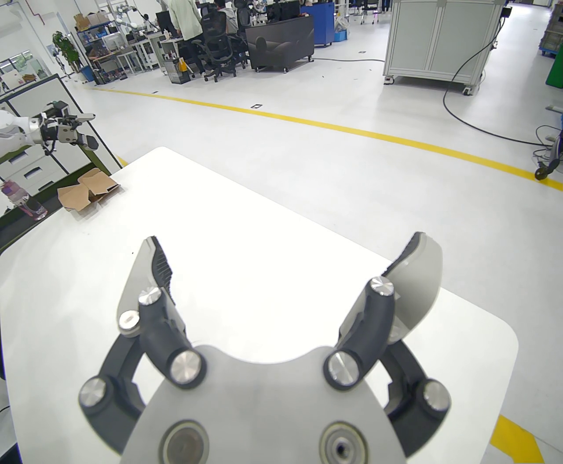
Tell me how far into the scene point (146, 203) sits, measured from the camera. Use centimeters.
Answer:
Somewhere near 55 centimeters.
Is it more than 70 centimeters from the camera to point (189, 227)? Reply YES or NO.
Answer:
NO.
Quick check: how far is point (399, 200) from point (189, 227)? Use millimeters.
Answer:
Roughly 1209 millimeters in a straight line.
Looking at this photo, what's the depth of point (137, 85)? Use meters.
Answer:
The camera is 2.81 meters from point (137, 85).
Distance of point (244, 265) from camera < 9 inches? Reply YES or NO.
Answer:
NO.
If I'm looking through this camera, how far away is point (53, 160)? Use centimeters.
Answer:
Depth: 114 centimeters.
